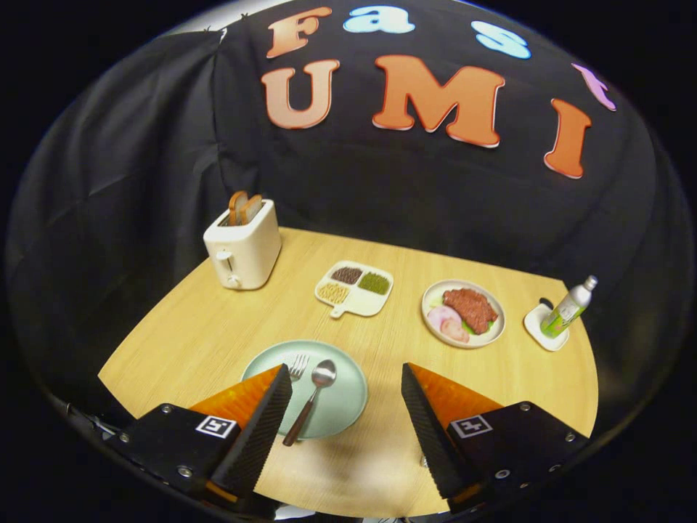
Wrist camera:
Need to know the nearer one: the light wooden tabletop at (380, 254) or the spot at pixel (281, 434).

spot at pixel (281, 434)

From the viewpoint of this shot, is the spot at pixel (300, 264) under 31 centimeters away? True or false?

False.

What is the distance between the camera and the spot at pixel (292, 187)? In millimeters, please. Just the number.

823

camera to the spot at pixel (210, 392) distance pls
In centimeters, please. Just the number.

29.8

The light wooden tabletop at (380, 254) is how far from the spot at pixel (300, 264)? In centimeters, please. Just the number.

23.4

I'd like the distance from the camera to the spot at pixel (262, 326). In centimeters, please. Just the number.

44.8

